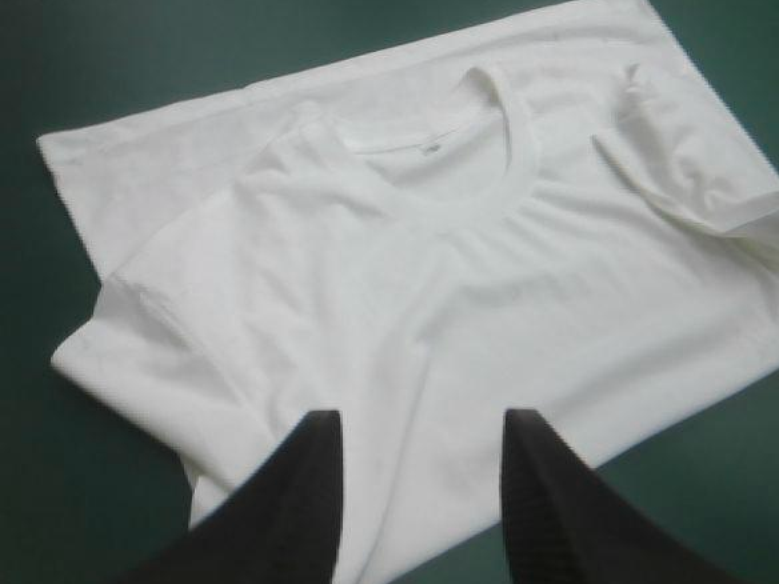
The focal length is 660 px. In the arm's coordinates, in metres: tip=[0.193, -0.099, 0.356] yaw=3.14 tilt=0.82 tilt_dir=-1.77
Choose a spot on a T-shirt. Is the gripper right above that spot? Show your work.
T-shirt: pixel (564, 240)
Spot straight below the gripper: (330, 550)
Offset right in the image ≈ 0.167 m
Offset up in the image ≈ 0.211 m
Image right, in the arm's axes = (cos(yaw), sin(yaw)) = (cos(3.14), sin(3.14)) = (-1.000, 0.002)
Image up, in the arm's axes = (-sin(yaw), cos(yaw)) = (-0.002, -1.000)
Move = offset right × image right + offset up × image up = 0.167 × (-1.000, 0.002) + 0.211 × (-0.002, -1.000) = (-0.167, -0.211) m
New position = tip + move = (0.193, -0.099) + (-0.167, -0.211) = (0.026, -0.310) m
Length of the move = √((-0.167)² + (-0.211)²) = 0.269 m
Lined up (within 0.02 m)? 0.269 ≥ 0.02, so no
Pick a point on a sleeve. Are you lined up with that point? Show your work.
Sleeve: pixel (131, 355)
Spot straight below the gripper: (330, 550)
Offset right in the image ≈ -0.120 m
Offset up in the image ≈ 0.109 m
Image right, in the arm's axes = (cos(yaw), sin(yaw)) = (cos(3.14), sin(3.14)) = (-1.000, 0.002)
Image up, in the arm's axes = (-sin(yaw), cos(yaw)) = (-0.002, -1.000)
Move = offset right × image right + offset up × image up = -0.120 × (-1.000, 0.002) + 0.109 × (-0.002, -1.000) = (0.120, -0.109) m
New position = tip + move = (0.193, -0.099) + (0.120, -0.109) = (0.313, -0.208) m
Length of the move = √(0.120² + (-0.109)²) = 0.162 m
Lined up (within 0.02 m)? 0.162 ≥ 0.02, so no
